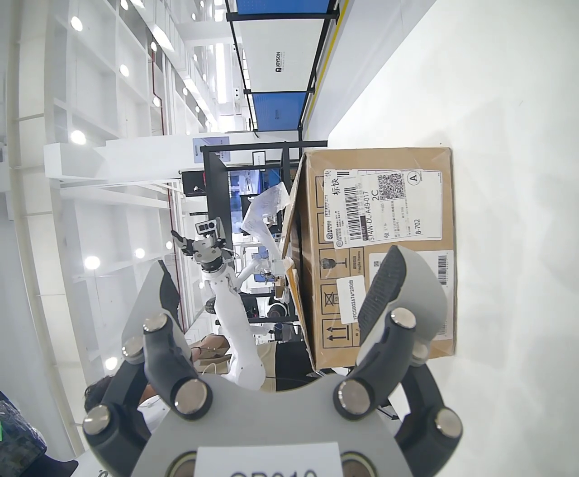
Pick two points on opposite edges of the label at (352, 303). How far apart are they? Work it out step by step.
Real size: about 4.9 cm
Edges: (349, 276), (355, 321)
Size in pixels = sqrt((355 - 349)^2 + (321 - 276)^2) = 45 px
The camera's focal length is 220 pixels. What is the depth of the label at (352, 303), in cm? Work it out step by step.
Distance = focal length * real size / size in pixels = 220 * 4.9 / 45 = 24.0 cm
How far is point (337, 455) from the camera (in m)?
0.048
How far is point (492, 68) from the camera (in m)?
0.172
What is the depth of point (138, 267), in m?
4.837
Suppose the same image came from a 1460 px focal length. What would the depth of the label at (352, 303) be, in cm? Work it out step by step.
Distance = focal length * real size / size in pixels = 1460 * 4.9 / 45 = 159.0 cm
